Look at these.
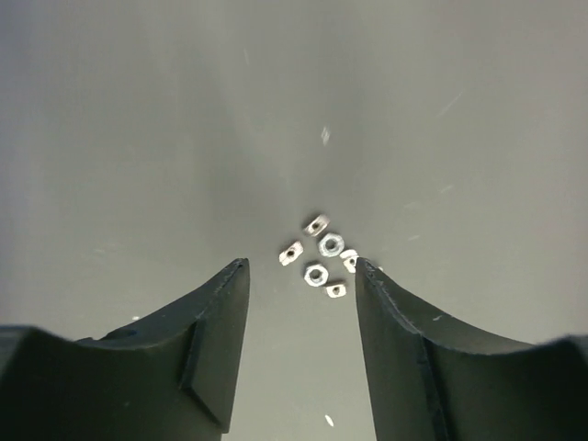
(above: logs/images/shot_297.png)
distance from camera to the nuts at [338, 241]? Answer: About 20.8 cm from the camera.
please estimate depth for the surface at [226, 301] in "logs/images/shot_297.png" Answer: Looks like 10.4 cm.
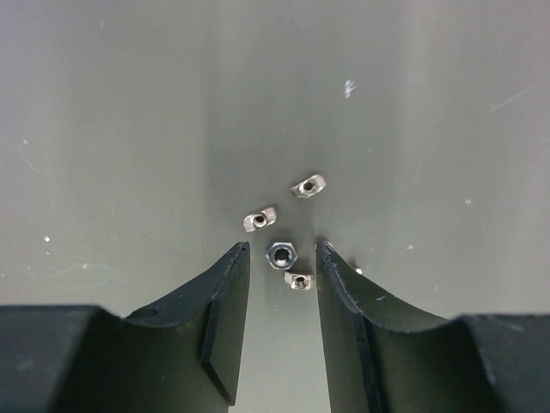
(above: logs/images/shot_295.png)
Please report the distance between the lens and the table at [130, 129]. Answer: 14.7 cm, roughly.
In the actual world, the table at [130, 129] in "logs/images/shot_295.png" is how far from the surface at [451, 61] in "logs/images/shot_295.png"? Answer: My estimate is 14.3 cm.
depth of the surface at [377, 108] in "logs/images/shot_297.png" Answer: That's 19.5 cm.
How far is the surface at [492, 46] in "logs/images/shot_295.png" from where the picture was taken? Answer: Its depth is about 14.2 cm.
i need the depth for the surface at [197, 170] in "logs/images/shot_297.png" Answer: The depth is 19.6 cm.
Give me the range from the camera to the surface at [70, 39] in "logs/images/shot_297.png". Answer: About 17.8 cm.
